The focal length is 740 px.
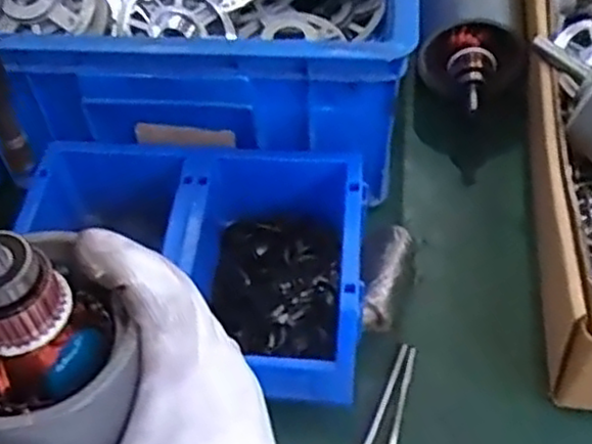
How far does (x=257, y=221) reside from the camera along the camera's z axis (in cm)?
51.7

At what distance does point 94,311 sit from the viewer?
284 millimetres

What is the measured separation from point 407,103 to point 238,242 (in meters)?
0.19

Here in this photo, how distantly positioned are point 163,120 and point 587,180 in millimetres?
292

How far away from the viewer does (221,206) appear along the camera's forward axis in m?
0.51

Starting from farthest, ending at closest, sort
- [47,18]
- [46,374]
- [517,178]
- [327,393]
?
1. [517,178]
2. [47,18]
3. [327,393]
4. [46,374]

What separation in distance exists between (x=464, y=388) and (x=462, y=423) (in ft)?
0.08

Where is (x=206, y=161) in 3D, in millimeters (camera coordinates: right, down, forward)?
(-60, -40, 488)

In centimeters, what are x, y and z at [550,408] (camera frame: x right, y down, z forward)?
(15.1, 11.1, 44.4)

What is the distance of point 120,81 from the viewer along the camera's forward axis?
466mm

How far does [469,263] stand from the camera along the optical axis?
0.52 meters

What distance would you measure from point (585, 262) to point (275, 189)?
0.20 meters

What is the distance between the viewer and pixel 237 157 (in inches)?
19.40

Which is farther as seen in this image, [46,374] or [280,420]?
[280,420]

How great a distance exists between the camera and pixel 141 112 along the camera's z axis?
0.49m

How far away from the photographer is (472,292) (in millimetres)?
503

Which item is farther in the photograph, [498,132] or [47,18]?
[498,132]

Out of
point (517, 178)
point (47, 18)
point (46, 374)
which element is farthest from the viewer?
point (517, 178)

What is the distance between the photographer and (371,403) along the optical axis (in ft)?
1.46

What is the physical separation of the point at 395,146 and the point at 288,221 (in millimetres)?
120

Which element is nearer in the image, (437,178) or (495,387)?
(495,387)

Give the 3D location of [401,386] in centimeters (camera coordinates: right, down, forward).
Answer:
(6.4, 10.1, 45.4)

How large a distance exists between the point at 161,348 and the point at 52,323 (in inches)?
1.47
